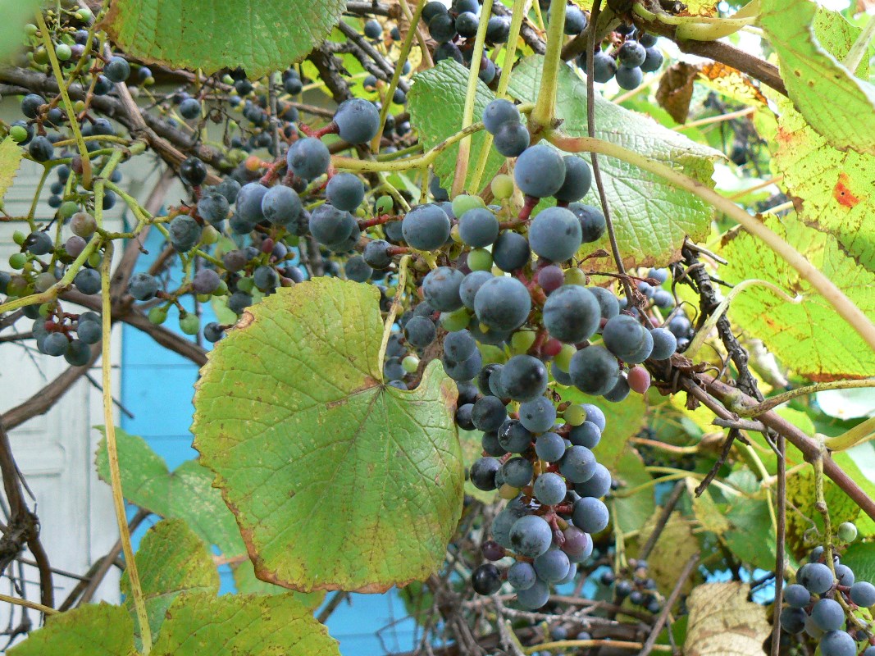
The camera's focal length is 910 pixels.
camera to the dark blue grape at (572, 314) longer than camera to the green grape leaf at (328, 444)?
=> No.
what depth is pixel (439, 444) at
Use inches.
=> 10.6 in.
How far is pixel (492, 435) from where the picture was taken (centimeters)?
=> 27.4 cm.
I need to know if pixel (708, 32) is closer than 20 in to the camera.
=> Yes.
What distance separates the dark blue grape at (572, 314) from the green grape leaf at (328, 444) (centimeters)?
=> 8.7 cm.
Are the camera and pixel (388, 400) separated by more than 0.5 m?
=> No.
